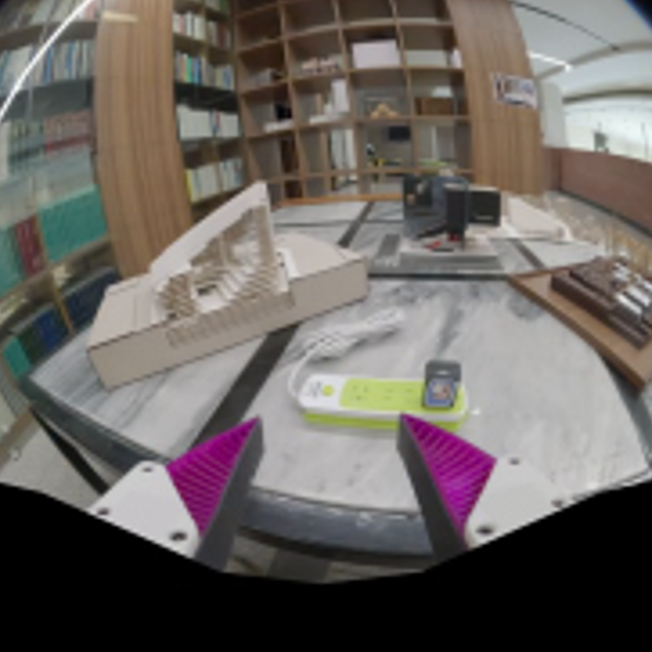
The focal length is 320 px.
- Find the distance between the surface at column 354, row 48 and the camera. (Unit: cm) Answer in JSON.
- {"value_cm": 208.8}
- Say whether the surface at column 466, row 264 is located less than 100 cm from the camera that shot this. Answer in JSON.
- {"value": true}
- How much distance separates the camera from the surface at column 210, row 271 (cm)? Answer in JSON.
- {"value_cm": 58.0}
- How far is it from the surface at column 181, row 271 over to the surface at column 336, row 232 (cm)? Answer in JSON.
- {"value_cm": 80.0}
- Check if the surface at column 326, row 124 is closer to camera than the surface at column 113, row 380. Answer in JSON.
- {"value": false}
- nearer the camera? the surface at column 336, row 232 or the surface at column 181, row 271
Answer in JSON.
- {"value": "surface at column 181, row 271"}
